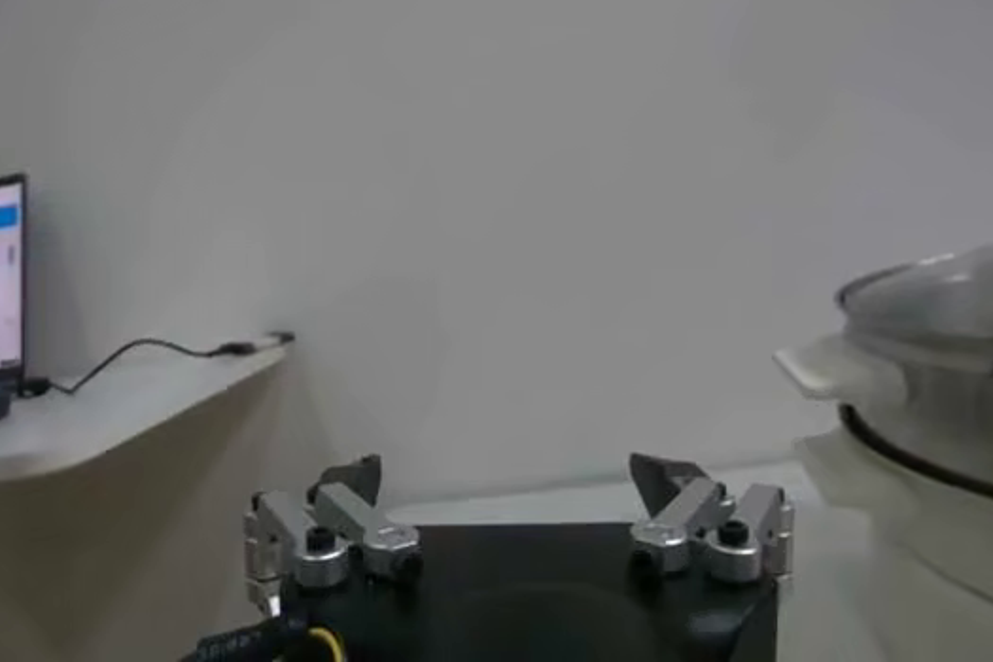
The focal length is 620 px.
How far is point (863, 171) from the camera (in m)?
0.606
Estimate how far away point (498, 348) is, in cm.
69.5
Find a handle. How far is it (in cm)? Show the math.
Location: (833, 371)
Edges: (774, 357), (904, 382)
Apparent size = sqrt((904 - 774)**2 + (382 - 357)**2) = 132 px
Physical size ~ 7.0 cm
Depth = focal length * physical size / apparent size = 620 * 7.0 / 132 = 32.9 cm
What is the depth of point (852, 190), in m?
0.611
